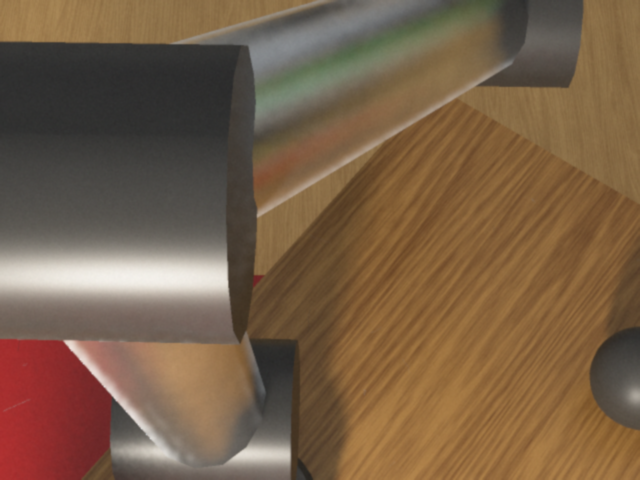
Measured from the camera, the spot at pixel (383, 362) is 65.7 centimeters away.
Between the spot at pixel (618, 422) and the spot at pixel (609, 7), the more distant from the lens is the spot at pixel (609, 7).
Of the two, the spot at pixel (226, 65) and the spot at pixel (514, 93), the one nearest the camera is the spot at pixel (226, 65).
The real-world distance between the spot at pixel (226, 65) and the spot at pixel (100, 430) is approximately 45.3 centimeters.
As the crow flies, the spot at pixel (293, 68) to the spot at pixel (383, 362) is 39.0 centimeters.
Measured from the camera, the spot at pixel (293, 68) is 28.7 centimeters away.
